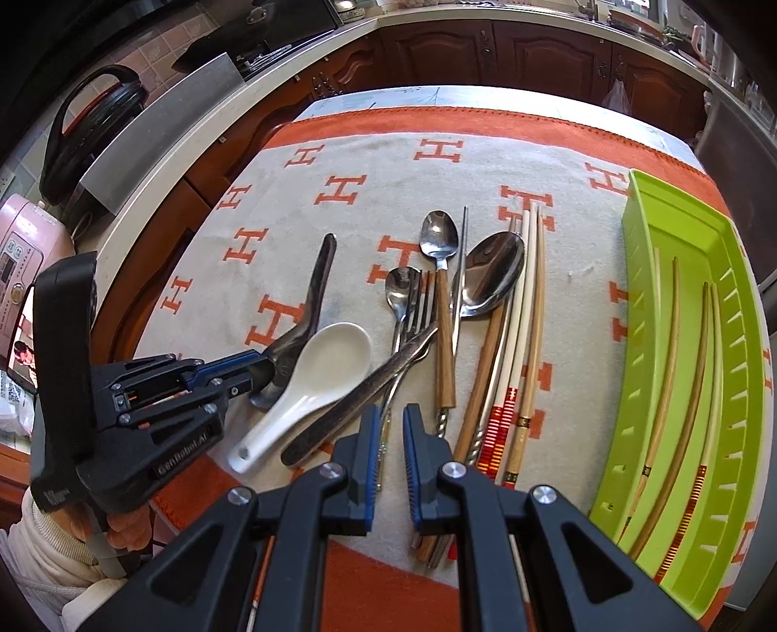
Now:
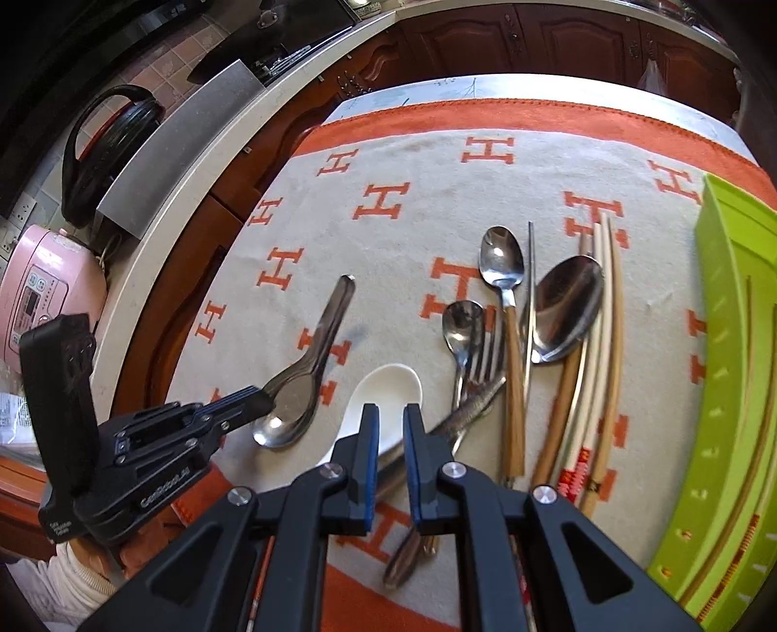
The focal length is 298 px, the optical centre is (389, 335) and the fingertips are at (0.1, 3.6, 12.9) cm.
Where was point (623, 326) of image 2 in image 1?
[545, 291]
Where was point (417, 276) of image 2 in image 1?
[366, 250]
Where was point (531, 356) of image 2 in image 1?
[460, 311]
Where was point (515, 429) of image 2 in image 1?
[446, 369]
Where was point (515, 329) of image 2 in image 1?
[446, 288]
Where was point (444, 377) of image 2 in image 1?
[385, 330]
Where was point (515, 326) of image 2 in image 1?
[447, 287]
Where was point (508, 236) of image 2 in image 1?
[445, 217]
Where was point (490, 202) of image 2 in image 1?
[434, 193]
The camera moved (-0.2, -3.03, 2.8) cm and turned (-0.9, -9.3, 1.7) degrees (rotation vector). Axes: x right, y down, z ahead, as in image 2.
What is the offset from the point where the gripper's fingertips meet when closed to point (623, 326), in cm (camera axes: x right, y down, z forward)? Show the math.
Same point in image 1: (545, 291)
Lens distortion: too large to triangulate
Depth by eye ≈ 12.9 cm
Right of the camera ≈ 13.2 cm
Down from the camera ≈ -0.5 cm
From the fingertips = (right, down, depth) - fingertips = (13.2, -0.5, 12.9) - (0.1, 3.6, 12.9) = (13.1, -4.1, 0.0) cm
Between the fingers? no
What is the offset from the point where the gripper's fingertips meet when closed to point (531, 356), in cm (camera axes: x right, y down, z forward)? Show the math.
Same point in image 1: (460, 311)
Lens distortion: small
With the camera's turn undone = (460, 311) rotated by (0.9, 9.3, -1.7) degrees = (513, 302)
Parallax in y = 302 - 356 = -54 px
Pixels from centre = 302 - 335 = -33 px
Depth = (focal length × move down - pixels from centre × move ahead) / parallax = (298 × (-3.03) - (-33) × 2.8) / (-54) = (-902.94 - (-92.4)) / (-54) = -810.54 / (-54) = 15.0 cm
Right of the camera ≈ 7.8 cm
Down from the camera ≈ 1.1 cm
From the fingertips = (right, down, depth) - fingertips = (7.8, 1.1, 15.0) - (0.1, 3.6, 12.9) = (7.7, -2.5, 2.1) cm
Between the fingers? no
